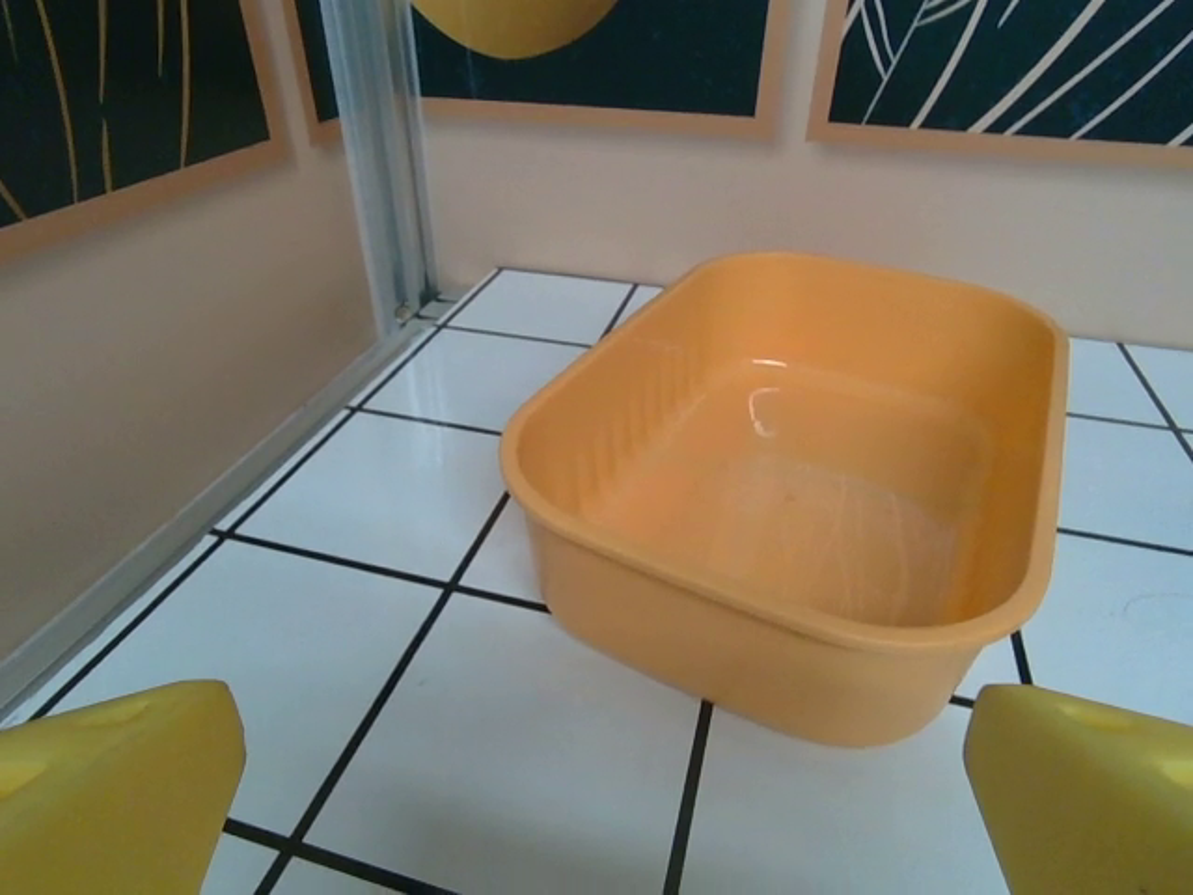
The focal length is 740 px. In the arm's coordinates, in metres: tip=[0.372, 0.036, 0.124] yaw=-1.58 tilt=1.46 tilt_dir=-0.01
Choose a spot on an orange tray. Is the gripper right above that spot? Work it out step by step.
Orange tray: pixel (789, 489)
Going straight down, the gripper lands: below the picture
Error right in the picture ~ 0.085 m
Error up in the picture ~ 0.200 m
Picture right, in the arm's axes = (cos(yaw), sin(yaw)) = (cos(-1.58), sin(-1.58)) = (-0.009, -1.000)
Picture up, in the arm's axes = (-sin(yaw), cos(yaw)) = (1.000, -0.009)
Move = error right * picture right + error up * picture up = 0.085 * (-0.009, -1.000) + 0.200 * (1.000, -0.009) = (0.199, -0.087) m
Goal = tip + move = (0.372, 0.036) + (0.199, -0.087) = (0.571, -0.051) m
Distance to move = sqrt(0.199**2 + (-0.087)**2) = 0.217 m
Lined up (within 0.02 m)? 0.217 >= 0.02, so no
